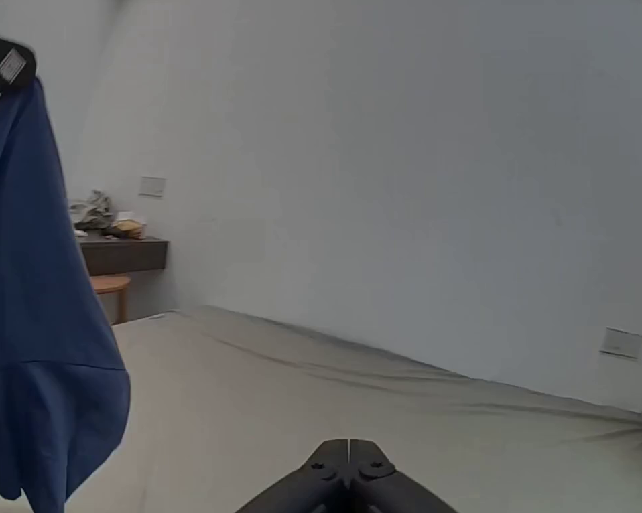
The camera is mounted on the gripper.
**Relative to the camera, is the spot at <503, 274> nearer than the spot at <439, 419>? Format: JSON**
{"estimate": false}

**When you look at this photo, can you tell me which of the two, the spot at <57, 141> or the spot at <502, 139>, is positioned farther away from the camera that took it? Format: JSON**
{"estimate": "spot at <57, 141>"}

**Give me the depth of the spot at <134, 443>. Use m. Format: JSON**
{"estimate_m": 0.62}

**Estimate the distance between the camera and the spot at <417, 493>. Use m. Format: JSON**
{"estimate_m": 0.07}

**distance from camera to the spot at <167, 112>? Use m. Format: JSON**
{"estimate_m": 1.78}

